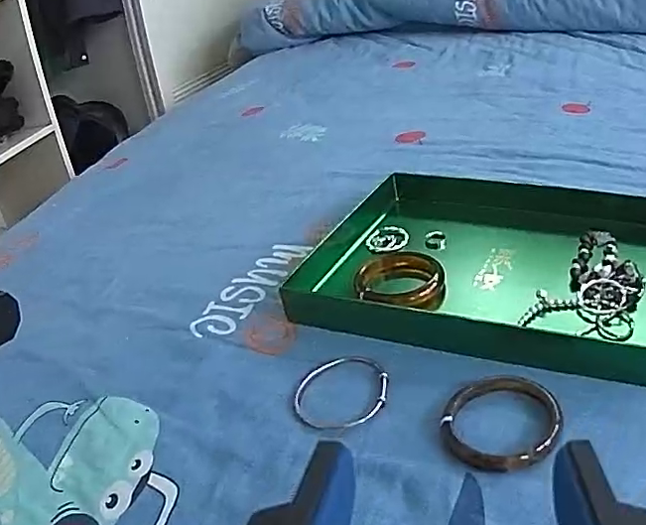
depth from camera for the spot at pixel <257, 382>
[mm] 463 millimetres.
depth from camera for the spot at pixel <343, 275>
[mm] 553 millimetres.
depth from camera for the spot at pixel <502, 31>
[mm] 1328 millimetres.
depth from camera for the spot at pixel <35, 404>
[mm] 512 millimetres.
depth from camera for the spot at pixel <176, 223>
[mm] 750 millimetres.
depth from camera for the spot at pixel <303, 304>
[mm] 494 millimetres.
